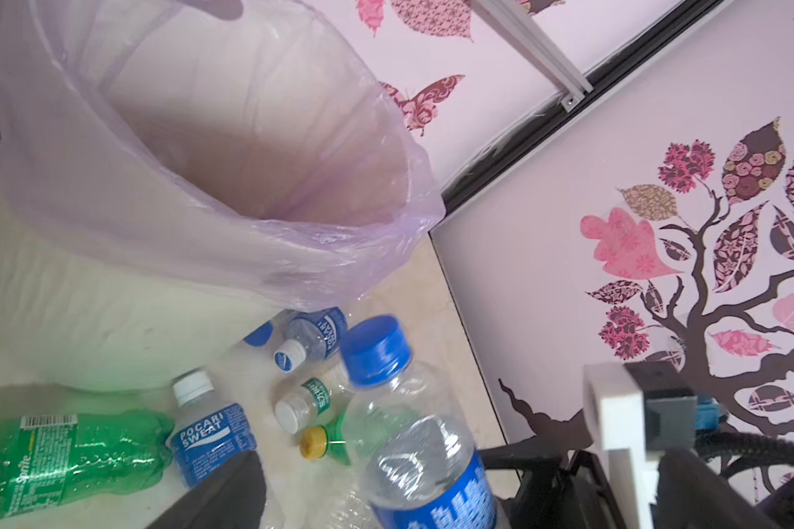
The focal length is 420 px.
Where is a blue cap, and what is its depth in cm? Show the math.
Location: (377, 352)
Edges: (344, 363), (405, 338)
Apparent span = √((405 − 344)² + (363 − 338)²) = 66 px
Real span ≈ 2.8 cm
Distance = focal length × real span ÷ apparent span = 420 × 2.8 ÷ 66 = 17.8 cm
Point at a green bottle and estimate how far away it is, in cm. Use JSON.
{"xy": [30, 464], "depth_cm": 29.1}
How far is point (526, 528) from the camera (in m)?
0.26
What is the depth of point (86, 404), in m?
0.37
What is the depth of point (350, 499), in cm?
50.8
